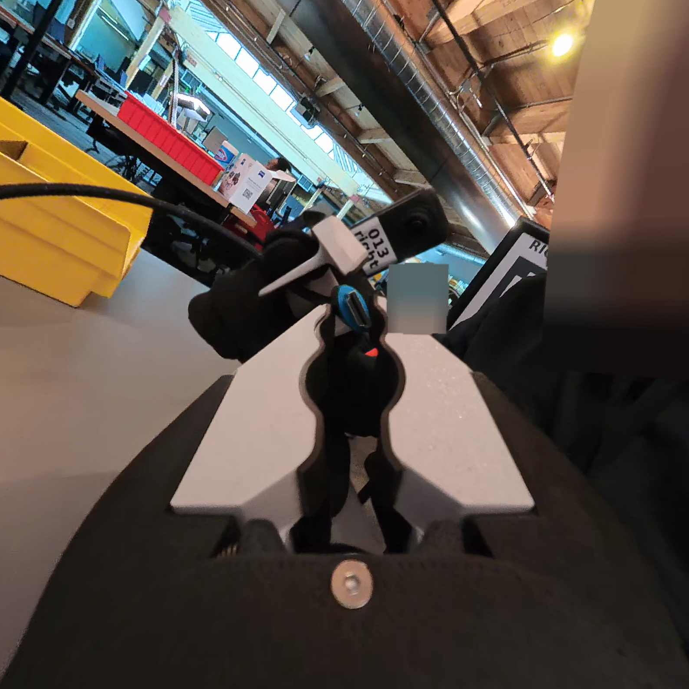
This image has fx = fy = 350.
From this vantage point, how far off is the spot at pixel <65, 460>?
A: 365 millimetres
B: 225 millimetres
B
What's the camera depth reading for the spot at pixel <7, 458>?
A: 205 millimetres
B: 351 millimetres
A
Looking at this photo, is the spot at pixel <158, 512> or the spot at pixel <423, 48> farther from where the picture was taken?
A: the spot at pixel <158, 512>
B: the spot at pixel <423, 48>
B
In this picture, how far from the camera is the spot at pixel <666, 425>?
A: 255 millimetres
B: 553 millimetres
A
